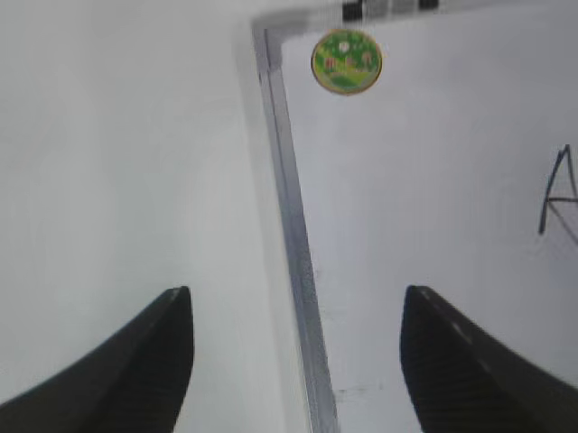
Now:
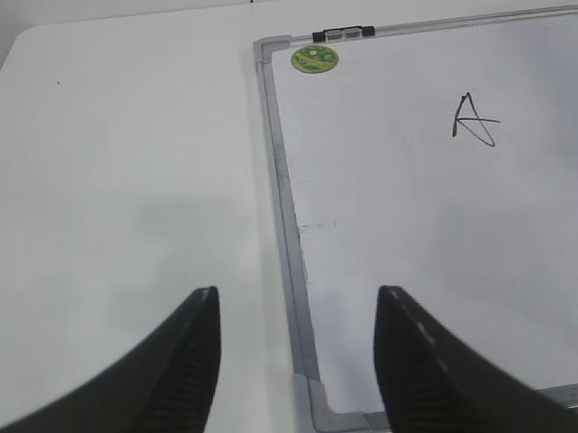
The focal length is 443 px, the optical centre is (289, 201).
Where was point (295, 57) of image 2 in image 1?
[317, 56]
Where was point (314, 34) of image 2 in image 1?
[345, 5]
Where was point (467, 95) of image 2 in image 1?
[565, 150]
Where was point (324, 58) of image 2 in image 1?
[361, 59]
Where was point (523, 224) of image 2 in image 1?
out of view
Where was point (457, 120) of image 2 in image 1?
[548, 201]
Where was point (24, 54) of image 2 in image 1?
out of view
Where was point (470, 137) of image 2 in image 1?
[562, 238]
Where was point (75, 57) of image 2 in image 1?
out of view
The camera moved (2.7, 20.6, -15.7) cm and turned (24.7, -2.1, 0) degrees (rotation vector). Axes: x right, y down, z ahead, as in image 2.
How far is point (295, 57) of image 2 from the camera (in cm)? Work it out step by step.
Match in image 1: (317, 56)
Lens distortion: small
Without the rotation = (317, 56) rotated by (-24.7, 2.1, 0) degrees = (332, 252)
Disparity in y = 252 - 57 = 195 px
Pixels from centre = 252 - 201 = 51 px
Depth = (focal length * move down - pixels from centre * move ahead) / disparity = (443 * 20.6 - 51 * (-15.7)) / 195 = (9125.8 - (-800.7)) / 195 = 9926.5 / 195 = 50.9 cm
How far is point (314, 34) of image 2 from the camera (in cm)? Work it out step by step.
Match in image 1: (345, 5)
Lens distortion: small
Without the rotation = (345, 5) rotated by (-24.7, 2.1, 0) degrees = (356, 207)
Disparity in y = 207 - 34 = 173 px
Pixels from centre = 207 - 201 = 6 px
Depth = (focal length * move down - pixels from centre * move ahead) / disparity = (443 * 20.6 - 6 * (-15.7)) / 173 = (9125.8 - (-94.2)) / 173 = 9220 / 173 = 53.3 cm
